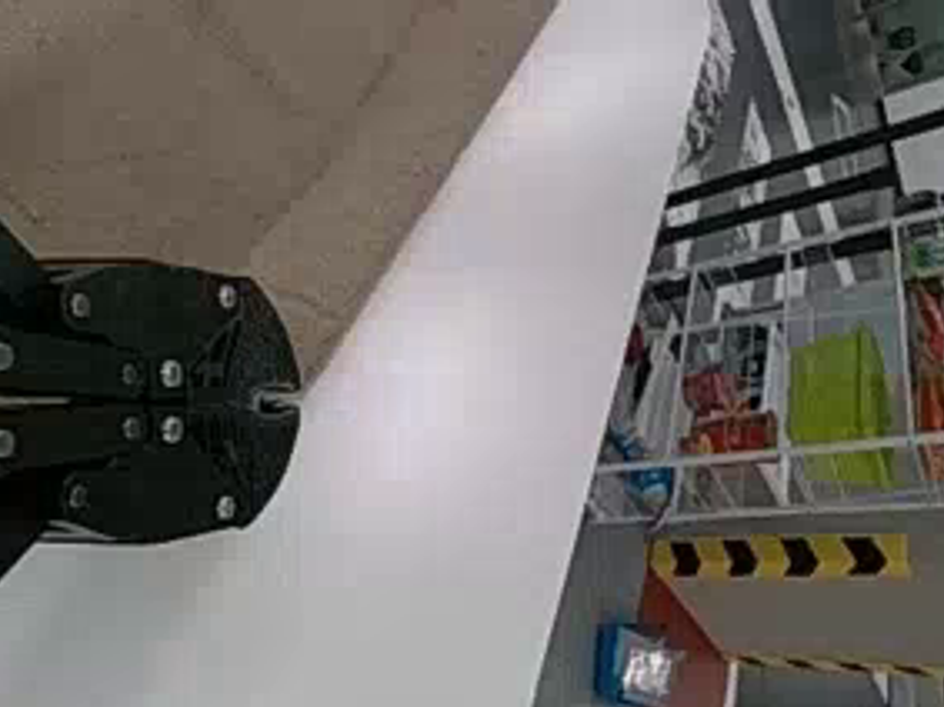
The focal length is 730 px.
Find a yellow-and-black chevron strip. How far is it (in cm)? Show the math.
Position in the image: (822, 555)
Edge pixels: (652, 556), (905, 556)
Size in pixels = 905 − 652 = 253 px
Physical size ≈ 79.8 cm
Distance = focal length × physical size / size in pixels = 730 × 79.8 / 253 = 230.3 cm
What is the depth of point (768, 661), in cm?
281.0
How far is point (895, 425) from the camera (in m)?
1.780
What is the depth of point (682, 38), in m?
0.953
